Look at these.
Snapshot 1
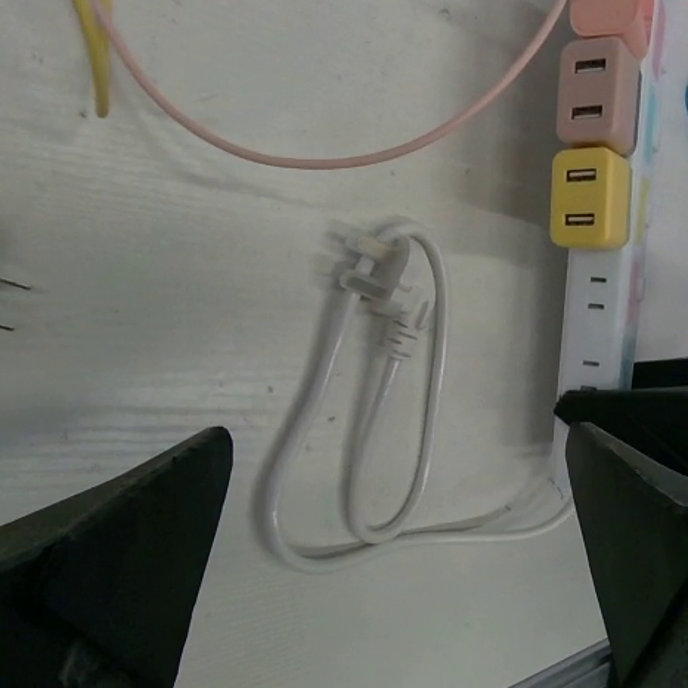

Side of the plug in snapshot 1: right.
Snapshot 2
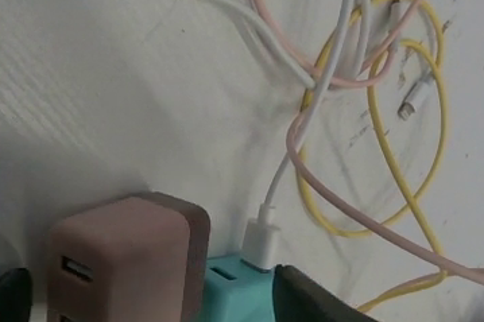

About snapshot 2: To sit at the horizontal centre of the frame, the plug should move right.
